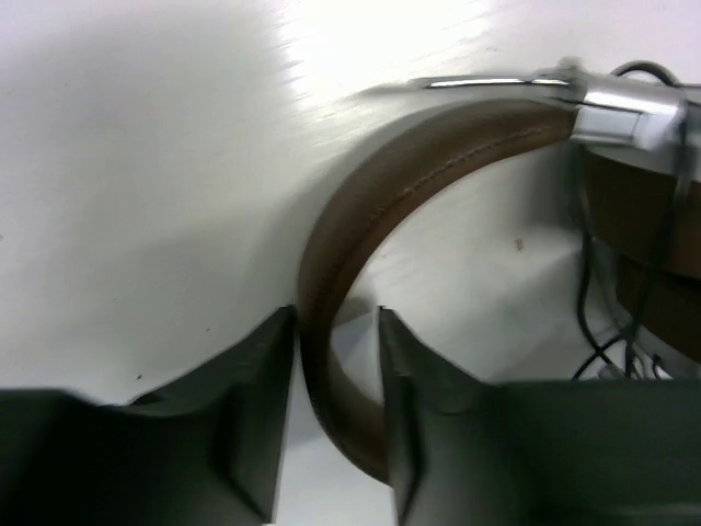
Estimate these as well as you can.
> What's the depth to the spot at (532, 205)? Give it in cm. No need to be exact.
16 cm
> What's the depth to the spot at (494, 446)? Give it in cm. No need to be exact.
4 cm
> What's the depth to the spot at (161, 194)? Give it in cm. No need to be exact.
13 cm
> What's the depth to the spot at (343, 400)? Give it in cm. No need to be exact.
15 cm
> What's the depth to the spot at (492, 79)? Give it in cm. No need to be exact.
14 cm
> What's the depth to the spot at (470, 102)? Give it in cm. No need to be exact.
14 cm
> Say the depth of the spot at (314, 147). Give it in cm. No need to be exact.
13 cm
